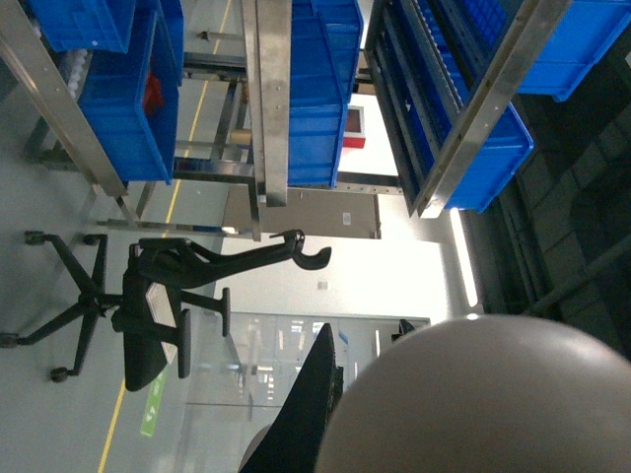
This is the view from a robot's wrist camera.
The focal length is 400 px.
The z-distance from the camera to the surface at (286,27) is 85.1 cm.
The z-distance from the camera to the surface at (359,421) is 6.8 cm.
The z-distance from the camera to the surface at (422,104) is 141.5 cm.
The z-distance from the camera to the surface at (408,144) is 154.2 cm.
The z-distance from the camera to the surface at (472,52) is 100.6 cm.
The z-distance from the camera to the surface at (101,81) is 113.3 cm.
